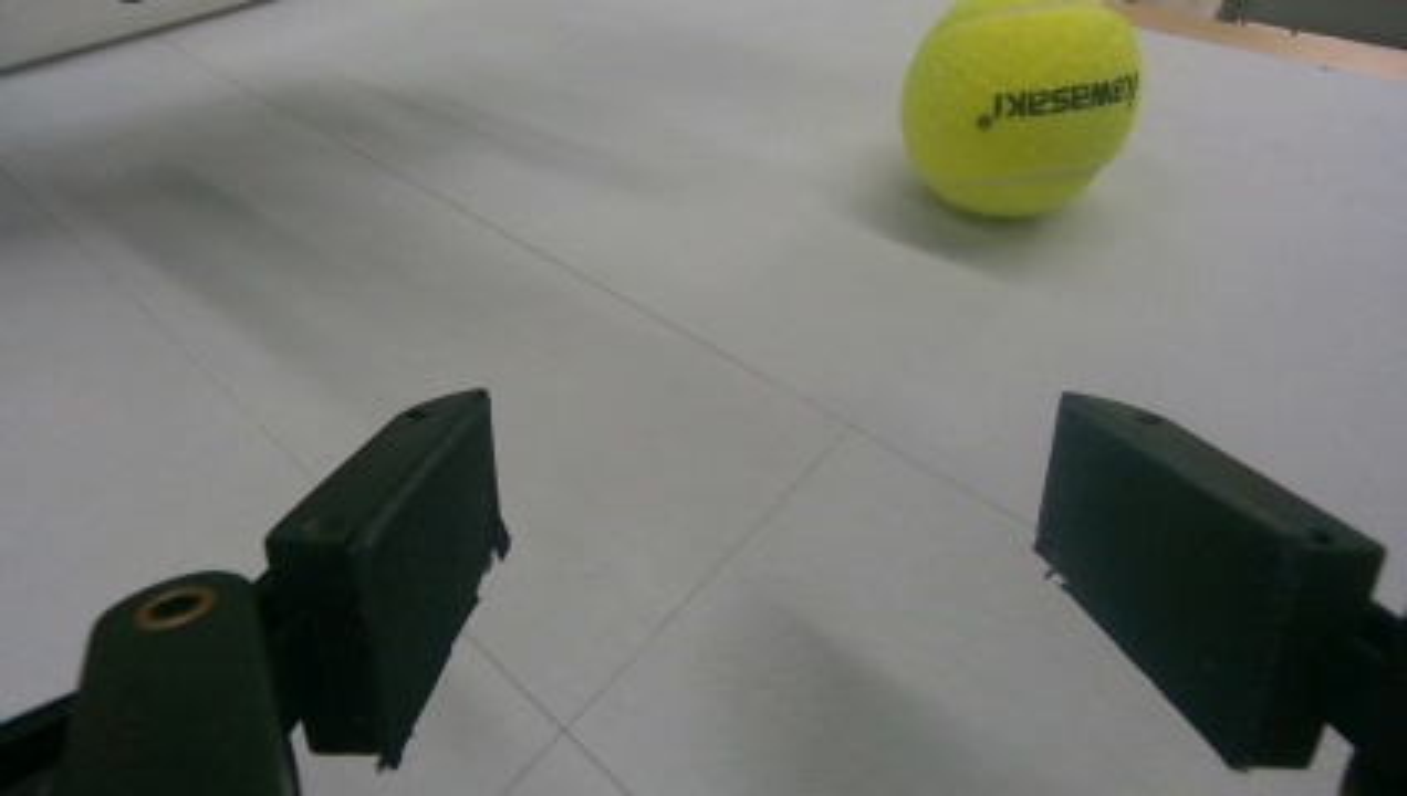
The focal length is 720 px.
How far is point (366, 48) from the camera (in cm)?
34.5
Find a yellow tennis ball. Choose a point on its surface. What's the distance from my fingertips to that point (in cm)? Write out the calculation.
Where the fingertips would meet: pixel (759, 439), depth ≈ 11.2 cm
Yellow tennis ball: pixel (1023, 87), depth ≈ 19.0 cm
Ahead = object depth - fingertip depth = 19.0 - 11.2 = 7.8 cm
Right of the fingertips ≈ 7.6 cm
Down from the fingertips ≈ -8.9 cm
Straight-line distance = sqrt(ahead^2 + right^2 + down^2) = sqrt(7.8^2 + 7.6^2 + (-8.9)^2) = 14.1 cm
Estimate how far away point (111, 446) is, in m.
0.174
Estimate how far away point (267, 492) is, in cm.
16.4
